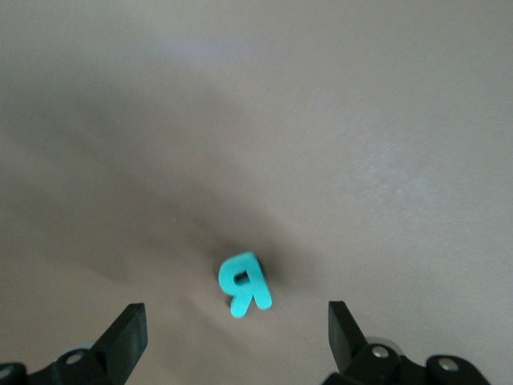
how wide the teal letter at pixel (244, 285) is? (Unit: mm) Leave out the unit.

25

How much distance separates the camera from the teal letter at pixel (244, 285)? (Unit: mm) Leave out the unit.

178

